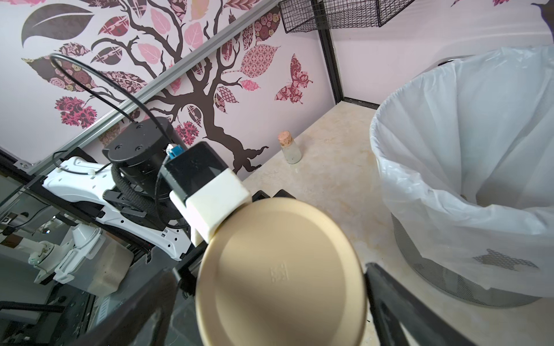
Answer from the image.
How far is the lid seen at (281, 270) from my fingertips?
0.7cm
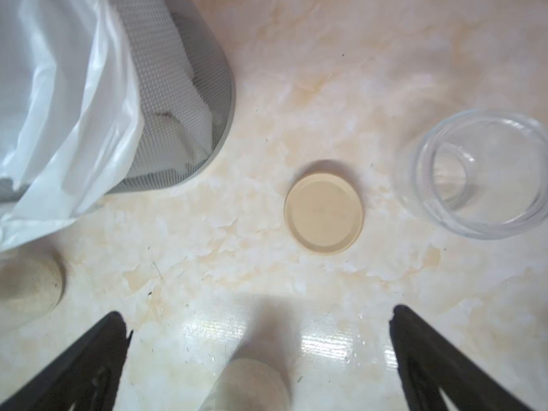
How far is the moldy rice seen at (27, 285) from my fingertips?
39.5cm
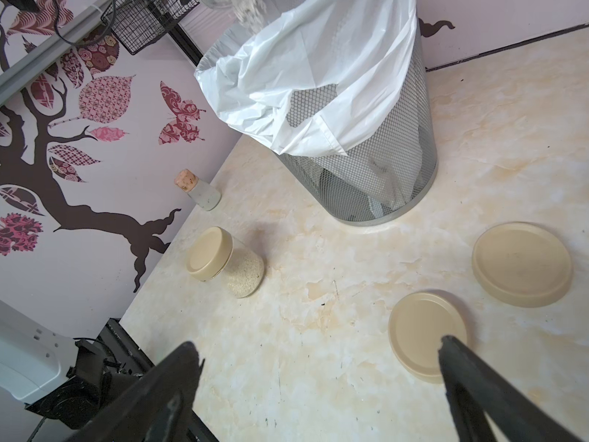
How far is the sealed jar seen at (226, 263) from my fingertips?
33.3cm
